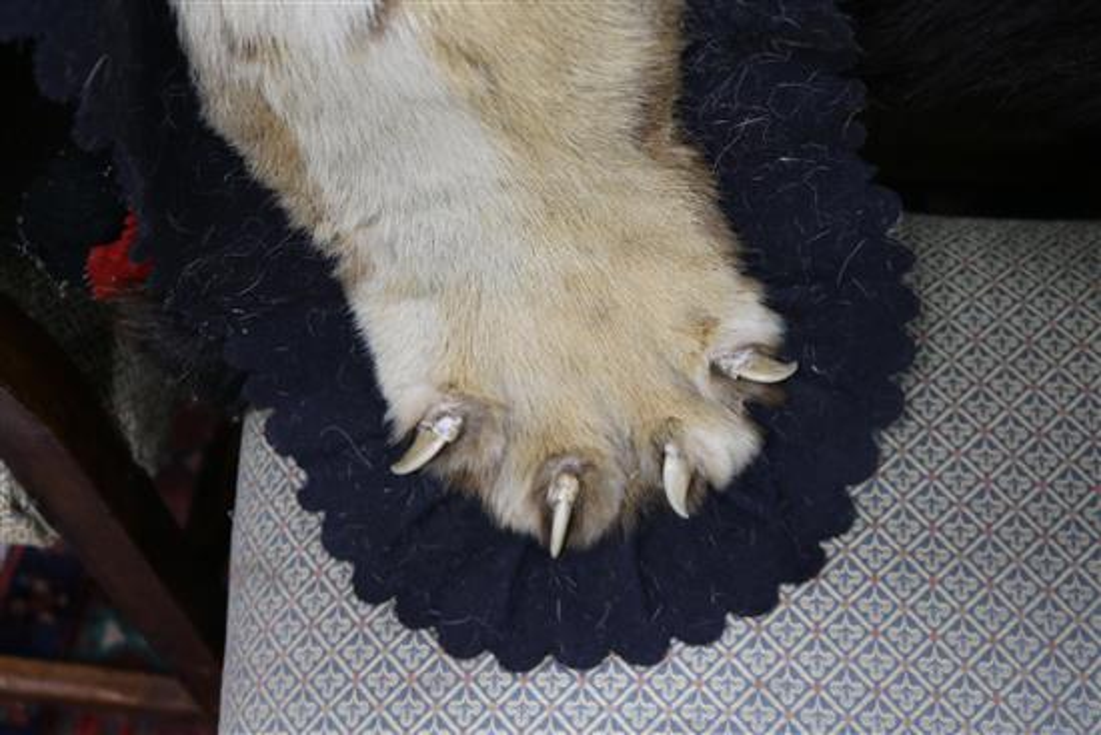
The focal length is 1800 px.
**What would a ruler say the white claw near (561,509) is, lengthwise?
1: 50 mm 2: 34 mm**
2

**In the real world, how wide is the white claw near (561,509)? A rough figure will do.**
10 mm

